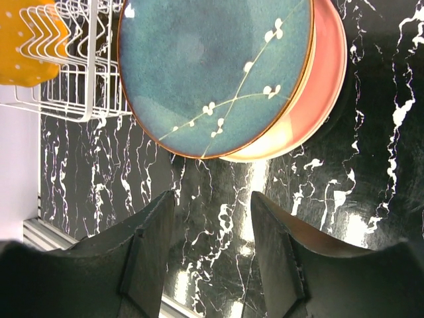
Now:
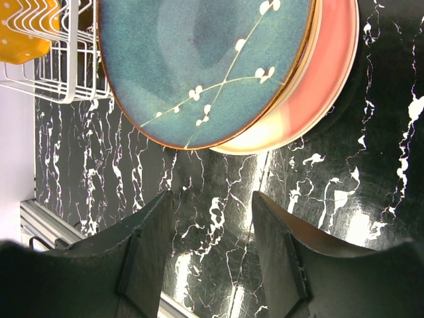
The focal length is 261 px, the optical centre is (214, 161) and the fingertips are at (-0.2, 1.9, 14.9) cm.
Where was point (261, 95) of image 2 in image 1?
[270, 109]
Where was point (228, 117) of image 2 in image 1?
[241, 128]
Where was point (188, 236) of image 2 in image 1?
[198, 242]
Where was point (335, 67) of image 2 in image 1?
[329, 83]
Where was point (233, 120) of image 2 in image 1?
[246, 131]
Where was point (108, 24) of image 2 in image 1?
[127, 50]
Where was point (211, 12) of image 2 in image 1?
[221, 39]
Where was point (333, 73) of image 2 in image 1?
[328, 88]
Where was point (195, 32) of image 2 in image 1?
[207, 57]
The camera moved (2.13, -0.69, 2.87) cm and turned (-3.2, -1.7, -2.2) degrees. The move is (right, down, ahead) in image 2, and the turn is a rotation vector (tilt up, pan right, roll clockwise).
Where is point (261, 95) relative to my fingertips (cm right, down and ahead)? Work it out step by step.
Match in image 1: (270, 109)
Lens distortion: small
With the camera's turn undone = (270, 109) rotated by (3.2, 1.7, 2.2) degrees = (281, 96)
Parallax in x = 281 - 261 = 20 px
Pixels from centre = 281 - 214 = 67 px
Depth = (focal length × move right - pixels from centre × move ahead) / parallax = (261 × 2.13 - 67 × 2.87) / 20 = (555.93 - 192.29) / 20 = 363.64 / 20 = 18.2 cm
Right of the camera = (x - centre x) × depth / focal length = (261 - 214) × 18.2 / 261 = 3.3 cm
Down from the camera = (y - centre y) × depth / focal length = (95 - 161) × 18.2 / 261 = -4.6 cm
From the fingertips = (right, down, depth) - fingertips = (3.3, -4.6, 18.2) - (-0.2, 1.9, 14.9) = (3.5, -6.5, 3.3) cm
If I closed now, would that point be between the fingertips? no
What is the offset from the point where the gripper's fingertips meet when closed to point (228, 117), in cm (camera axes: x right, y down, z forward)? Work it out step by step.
Match in image 1: (241, 128)
Lens distortion: small
With the camera's turn undone = (241, 128) rotated by (3.2, 1.7, 2.2) degrees = (251, 114)
Parallax in x = 251 - 228 = 23 px
Pixels from centre = 251 - 214 = 37 px
Depth = (focal length × move right - pixels from centre × move ahead) / parallax = (261 × 2.13 - 37 × 2.87) / 23 = (555.93 - 106.19) / 23 = 449.74 / 23 = 19.6 cm
Right of the camera = (x - centre x) × depth / focal length = (228 - 214) × 19.6 / 261 = 1.1 cm
Down from the camera = (y - centre y) × depth / focal length = (117 - 161) × 19.6 / 261 = -3.3 cm
From the fingertips = (right, down, depth) - fingertips = (1.1, -3.3, 19.6) - (-0.2, 1.9, 14.9) = (1.3, -5.2, 4.7) cm
If I closed now, would that point be between the fingertips? no
